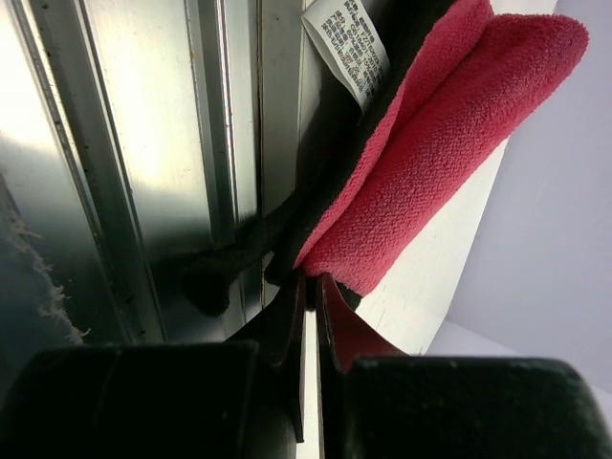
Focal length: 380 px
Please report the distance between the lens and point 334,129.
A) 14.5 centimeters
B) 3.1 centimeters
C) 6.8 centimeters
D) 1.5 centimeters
A)
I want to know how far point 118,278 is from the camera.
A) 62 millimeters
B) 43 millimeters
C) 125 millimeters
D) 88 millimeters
D)
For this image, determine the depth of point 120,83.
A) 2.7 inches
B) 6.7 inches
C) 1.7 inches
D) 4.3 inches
A)
